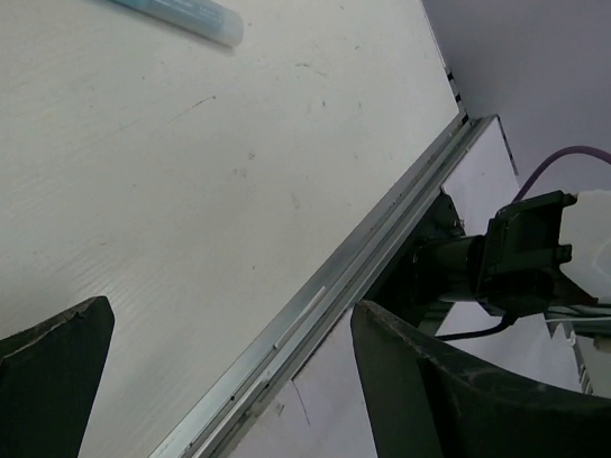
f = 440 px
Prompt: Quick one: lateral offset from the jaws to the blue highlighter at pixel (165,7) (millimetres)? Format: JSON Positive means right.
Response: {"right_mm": -46}

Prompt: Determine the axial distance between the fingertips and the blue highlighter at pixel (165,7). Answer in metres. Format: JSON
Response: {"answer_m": 0.212}

